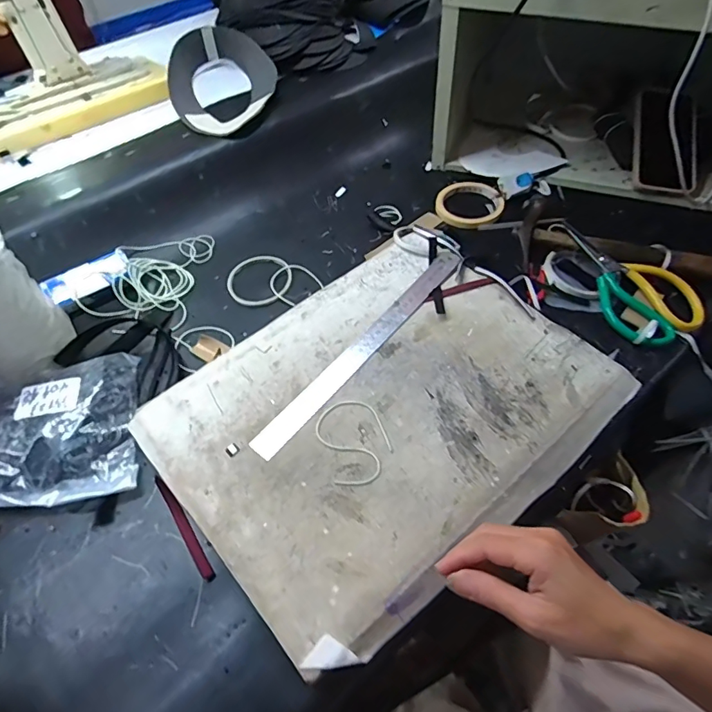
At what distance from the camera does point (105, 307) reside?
0.585 metres

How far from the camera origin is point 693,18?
1.568ft

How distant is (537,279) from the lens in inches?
22.58

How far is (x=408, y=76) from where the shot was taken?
76.2 centimetres

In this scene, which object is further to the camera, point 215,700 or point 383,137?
point 383,137

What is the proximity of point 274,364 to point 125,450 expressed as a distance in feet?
0.553

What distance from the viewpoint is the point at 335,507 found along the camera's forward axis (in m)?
0.402

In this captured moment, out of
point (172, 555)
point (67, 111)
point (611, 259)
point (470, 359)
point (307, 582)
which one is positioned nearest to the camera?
point (307, 582)

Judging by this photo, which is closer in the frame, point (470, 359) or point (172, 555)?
point (172, 555)

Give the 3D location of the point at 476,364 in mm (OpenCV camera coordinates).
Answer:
(124, 9, 479)

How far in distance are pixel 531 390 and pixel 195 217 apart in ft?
1.665

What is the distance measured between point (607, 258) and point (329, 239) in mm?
351

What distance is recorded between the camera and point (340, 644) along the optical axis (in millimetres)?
344

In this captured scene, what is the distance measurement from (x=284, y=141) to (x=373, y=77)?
0.231 metres

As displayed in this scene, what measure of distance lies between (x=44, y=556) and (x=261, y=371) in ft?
0.835

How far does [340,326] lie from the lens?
1.710 ft

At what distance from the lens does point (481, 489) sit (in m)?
0.405

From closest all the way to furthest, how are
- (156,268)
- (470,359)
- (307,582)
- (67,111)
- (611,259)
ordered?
1. (307,582)
2. (470,359)
3. (611,259)
4. (156,268)
5. (67,111)

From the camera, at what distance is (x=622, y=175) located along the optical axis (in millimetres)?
654

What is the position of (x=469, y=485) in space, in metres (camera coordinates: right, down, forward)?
(0.100, 0.113, 0.407)

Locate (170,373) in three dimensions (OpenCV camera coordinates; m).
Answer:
(-0.210, 0.020, 0.528)

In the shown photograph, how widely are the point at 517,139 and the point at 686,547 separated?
0.863m
